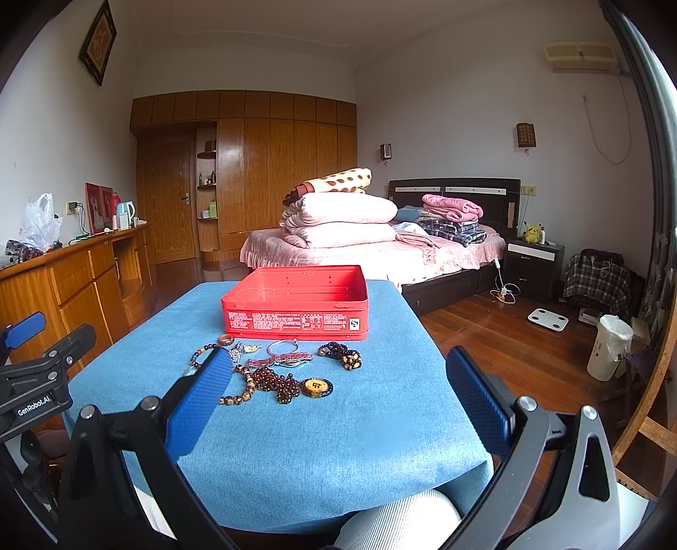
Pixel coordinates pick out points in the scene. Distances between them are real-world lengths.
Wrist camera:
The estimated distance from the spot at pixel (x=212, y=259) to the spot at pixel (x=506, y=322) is 3.54 m.
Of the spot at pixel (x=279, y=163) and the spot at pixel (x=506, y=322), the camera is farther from the spot at pixel (x=279, y=163).
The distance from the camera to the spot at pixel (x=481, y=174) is 2.30 m.
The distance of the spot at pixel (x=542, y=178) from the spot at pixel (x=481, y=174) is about 0.71 m.
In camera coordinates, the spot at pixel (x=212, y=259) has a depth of 3.38 m.
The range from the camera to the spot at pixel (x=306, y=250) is 1.40 m.
